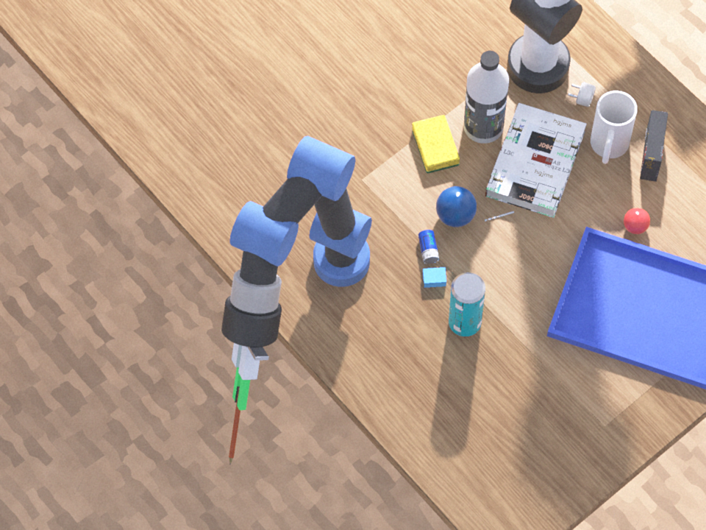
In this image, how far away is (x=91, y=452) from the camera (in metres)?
4.137

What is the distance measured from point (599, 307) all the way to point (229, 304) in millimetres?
648

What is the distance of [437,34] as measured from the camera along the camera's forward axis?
3483 millimetres

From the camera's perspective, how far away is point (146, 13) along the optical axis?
350.8cm

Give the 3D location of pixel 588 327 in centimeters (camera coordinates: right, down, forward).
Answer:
(37.6, 10.0, 323.4)

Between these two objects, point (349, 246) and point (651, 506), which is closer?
point (349, 246)

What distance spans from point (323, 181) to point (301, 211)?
2.23 inches

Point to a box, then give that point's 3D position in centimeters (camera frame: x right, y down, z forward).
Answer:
[654,146], at (49.1, -19.4, 330.3)

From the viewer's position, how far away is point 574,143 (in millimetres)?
3355

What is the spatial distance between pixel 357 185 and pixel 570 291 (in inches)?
15.63

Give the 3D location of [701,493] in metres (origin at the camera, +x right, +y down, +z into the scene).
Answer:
(0.702, 0.460, 4.083)

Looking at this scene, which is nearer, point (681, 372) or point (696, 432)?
point (681, 372)

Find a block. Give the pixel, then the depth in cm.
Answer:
(434, 277), 326.1 cm

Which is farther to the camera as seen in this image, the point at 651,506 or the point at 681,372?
the point at 651,506

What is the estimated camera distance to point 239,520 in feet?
13.350

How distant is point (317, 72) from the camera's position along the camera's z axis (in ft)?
11.326

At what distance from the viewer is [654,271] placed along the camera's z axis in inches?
128.99

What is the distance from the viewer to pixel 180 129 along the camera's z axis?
340.7cm

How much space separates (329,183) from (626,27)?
1.860 m
